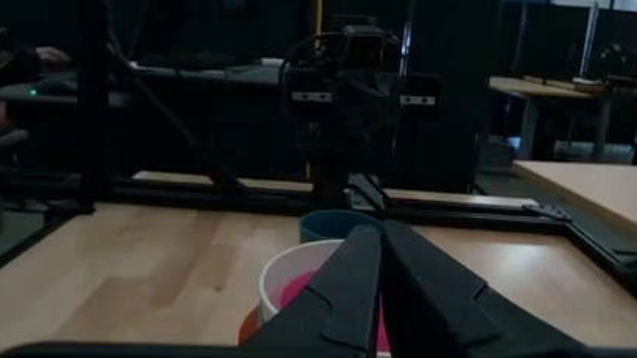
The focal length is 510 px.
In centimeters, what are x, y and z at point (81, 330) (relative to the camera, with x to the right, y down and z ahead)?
(-21.2, 13.5, 45.9)

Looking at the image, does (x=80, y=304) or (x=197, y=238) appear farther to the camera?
(x=197, y=238)

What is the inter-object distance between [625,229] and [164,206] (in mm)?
782

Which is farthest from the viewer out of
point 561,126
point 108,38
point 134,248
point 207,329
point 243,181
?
point 561,126

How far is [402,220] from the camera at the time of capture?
794mm

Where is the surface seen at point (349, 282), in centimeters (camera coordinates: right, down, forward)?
(0.5, 1.5, 7.5)

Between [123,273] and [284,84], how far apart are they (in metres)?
0.276

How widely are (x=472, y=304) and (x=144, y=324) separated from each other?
46.3cm

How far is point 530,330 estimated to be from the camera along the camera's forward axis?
0.061m

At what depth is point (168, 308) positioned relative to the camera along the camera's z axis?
506 mm

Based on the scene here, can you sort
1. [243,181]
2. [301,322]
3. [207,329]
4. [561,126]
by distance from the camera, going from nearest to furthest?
[301,322], [207,329], [243,181], [561,126]

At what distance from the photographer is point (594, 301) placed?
583 mm

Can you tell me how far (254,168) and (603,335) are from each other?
800mm

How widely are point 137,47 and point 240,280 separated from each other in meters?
0.871

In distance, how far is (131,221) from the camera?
2.339 feet

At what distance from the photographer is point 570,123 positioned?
4.348 metres

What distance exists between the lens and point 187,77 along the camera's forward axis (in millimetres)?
1112

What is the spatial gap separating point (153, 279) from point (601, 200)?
2.778ft

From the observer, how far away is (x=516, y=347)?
56 millimetres

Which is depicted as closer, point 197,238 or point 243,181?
point 197,238

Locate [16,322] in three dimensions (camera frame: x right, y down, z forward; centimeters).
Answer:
(-27.4, 13.0, 46.5)

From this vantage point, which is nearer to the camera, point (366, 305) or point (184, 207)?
point (366, 305)

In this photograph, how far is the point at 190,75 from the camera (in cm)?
113.5
